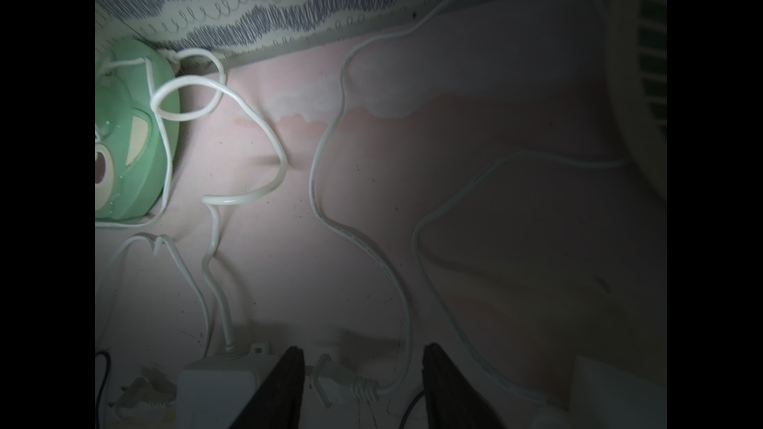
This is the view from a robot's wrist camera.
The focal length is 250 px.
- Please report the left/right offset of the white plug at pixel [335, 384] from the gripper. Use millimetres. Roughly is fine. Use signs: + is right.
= -17
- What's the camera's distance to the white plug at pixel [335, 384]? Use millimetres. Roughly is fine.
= 159
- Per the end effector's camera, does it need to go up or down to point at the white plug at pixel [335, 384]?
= down
